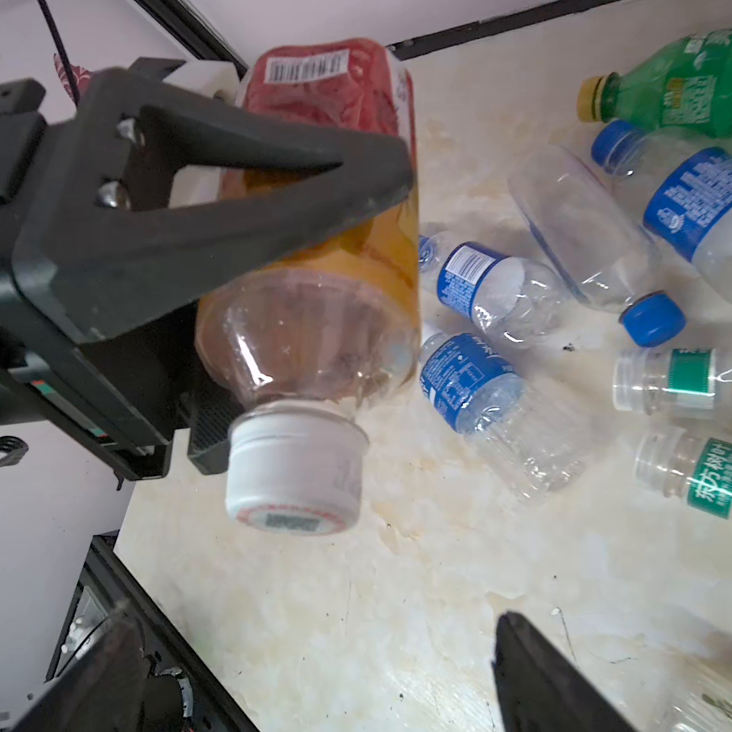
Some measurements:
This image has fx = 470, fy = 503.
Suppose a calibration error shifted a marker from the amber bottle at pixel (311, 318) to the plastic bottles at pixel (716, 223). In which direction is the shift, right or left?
Right
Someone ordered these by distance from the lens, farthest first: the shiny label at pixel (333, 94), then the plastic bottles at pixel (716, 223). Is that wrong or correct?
Wrong
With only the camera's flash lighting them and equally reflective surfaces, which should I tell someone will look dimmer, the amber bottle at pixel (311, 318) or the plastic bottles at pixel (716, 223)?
The plastic bottles
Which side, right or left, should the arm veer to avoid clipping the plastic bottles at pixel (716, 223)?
Left
